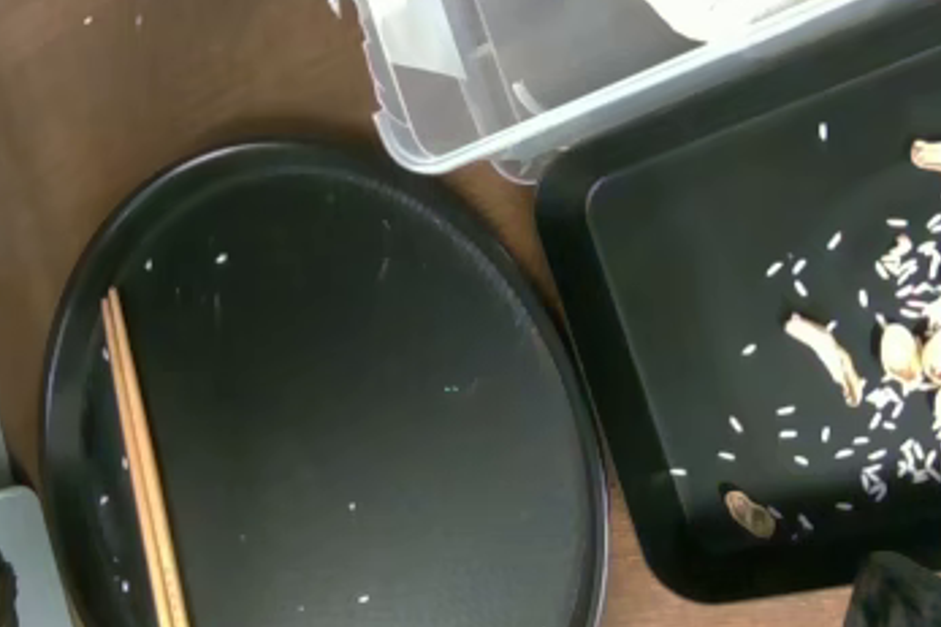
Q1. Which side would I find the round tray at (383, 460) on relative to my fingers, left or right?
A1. left

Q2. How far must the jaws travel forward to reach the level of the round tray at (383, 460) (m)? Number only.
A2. 0.30

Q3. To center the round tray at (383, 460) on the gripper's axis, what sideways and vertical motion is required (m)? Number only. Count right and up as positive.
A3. [-0.02, -0.20]

